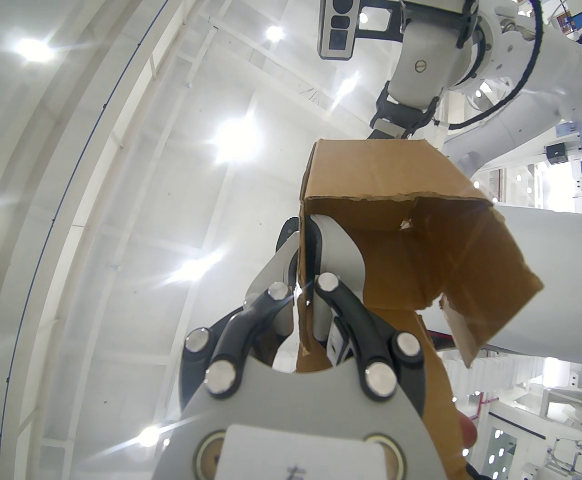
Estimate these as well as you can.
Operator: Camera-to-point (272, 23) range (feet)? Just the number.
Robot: 12.2
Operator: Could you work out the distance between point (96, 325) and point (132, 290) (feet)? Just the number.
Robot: 2.8
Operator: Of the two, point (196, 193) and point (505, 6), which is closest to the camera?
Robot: point (505, 6)
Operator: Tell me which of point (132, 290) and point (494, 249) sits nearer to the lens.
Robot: point (494, 249)
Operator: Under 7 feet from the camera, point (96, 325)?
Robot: No
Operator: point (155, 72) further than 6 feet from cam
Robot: Yes
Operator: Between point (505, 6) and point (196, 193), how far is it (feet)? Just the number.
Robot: 13.7
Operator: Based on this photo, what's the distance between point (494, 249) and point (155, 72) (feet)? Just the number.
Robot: 16.9
